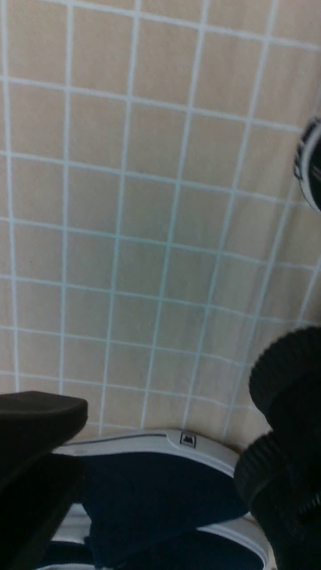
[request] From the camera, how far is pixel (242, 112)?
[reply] 11.1 in.
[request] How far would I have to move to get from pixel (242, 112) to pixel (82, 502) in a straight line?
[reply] 13.7 in.
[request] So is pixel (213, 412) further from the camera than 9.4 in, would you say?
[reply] Yes.
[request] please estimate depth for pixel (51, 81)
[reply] 10.8 in.
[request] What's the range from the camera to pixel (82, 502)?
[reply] 14.2 in.
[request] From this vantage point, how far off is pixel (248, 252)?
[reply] 12.7 in.
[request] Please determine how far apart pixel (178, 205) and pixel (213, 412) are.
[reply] 8.1 in.
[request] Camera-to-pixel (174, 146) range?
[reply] 11.5 in.
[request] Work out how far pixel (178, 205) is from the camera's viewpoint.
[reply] 12.1 in.
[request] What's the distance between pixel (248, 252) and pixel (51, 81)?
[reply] 7.5 in.
